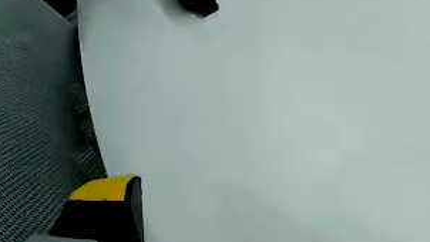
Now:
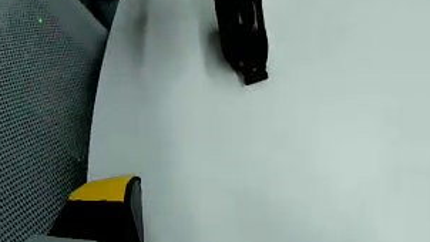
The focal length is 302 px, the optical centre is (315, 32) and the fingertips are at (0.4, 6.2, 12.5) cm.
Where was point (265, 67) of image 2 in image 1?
[215, 0]
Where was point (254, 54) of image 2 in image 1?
out of view
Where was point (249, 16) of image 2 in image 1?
out of view
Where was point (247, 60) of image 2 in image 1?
[199, 0]
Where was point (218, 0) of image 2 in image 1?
out of view
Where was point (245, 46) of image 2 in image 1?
out of view
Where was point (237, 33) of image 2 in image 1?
out of view
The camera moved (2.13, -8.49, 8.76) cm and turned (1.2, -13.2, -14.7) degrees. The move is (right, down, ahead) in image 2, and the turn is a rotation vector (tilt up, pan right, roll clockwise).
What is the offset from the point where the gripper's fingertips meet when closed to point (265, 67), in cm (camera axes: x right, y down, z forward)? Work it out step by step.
Same point in image 1: (215, 0)
Lens distortion: small
Without the rotation = (215, 0) rotated by (-1.2, 13.2, 14.7) degrees = (297, -7)
Shift in y = -7 - 67 = -74 px
Pixels from centre = -7 - 32 = -39 px
Depth = (focal length * move down - pixels from centre * move ahead) / shift = (302 * (-8.49) - (-39) * 8.76) / (-74) = (-2563.98 - (-341.64)) / (-74) = -2222.34 / (-74) = 30.0 cm
Right of the camera = (x - centre x) * depth / focal length = (265 - 315) * 30.0 / 302 = -5.0 cm
Down from the camera = (y - centre y) * depth / focal length = (67 - 32) * 30.0 / 302 = 3.5 cm
From the fingertips = (right, down, depth) - fingertips = (-5.0, 3.5, 30.0) - (0.4, 6.2, 12.5) = (-5.4, -2.7, 17.5) cm
Between the fingers? no
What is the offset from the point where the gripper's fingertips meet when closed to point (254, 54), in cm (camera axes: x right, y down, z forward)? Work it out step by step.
Same point in image 1: out of view, so can't triangulate
Depth ≈ 28.8 cm
Right of the camera ≈ -6.0 cm
Down from the camera ≈ 2.2 cm
From the fingertips = (right, down, depth) - fingertips = (-6.0, 2.2, 28.8) - (0.4, 6.2, 12.5) = (-6.4, -4.0, 16.3) cm
Between the fingers? no
